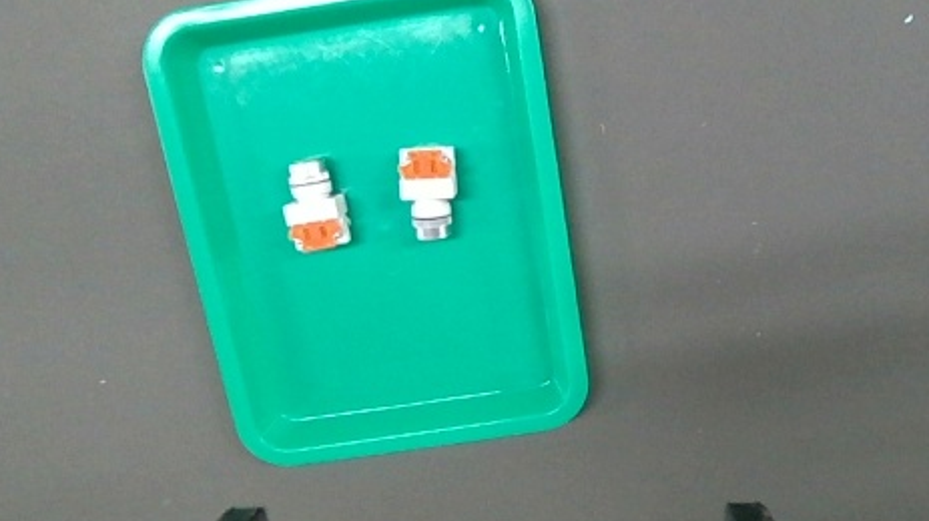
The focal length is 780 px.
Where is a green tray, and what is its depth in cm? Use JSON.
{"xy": [386, 343], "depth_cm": 58.9}
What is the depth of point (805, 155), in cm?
56.4
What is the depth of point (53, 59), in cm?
54.0
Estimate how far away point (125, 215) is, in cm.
56.6
